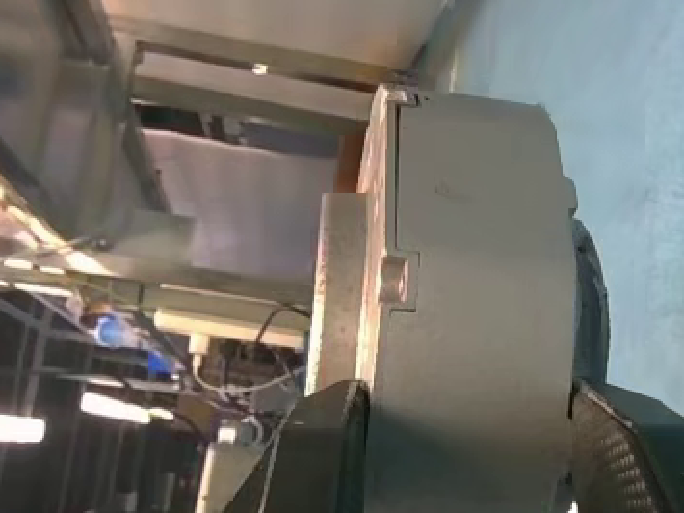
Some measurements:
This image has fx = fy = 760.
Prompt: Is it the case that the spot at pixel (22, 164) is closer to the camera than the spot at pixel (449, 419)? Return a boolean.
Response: False

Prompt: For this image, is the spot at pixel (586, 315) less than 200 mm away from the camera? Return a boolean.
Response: True

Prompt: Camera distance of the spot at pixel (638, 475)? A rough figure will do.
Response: 72 mm

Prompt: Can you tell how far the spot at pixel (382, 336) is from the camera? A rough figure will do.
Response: 93 mm

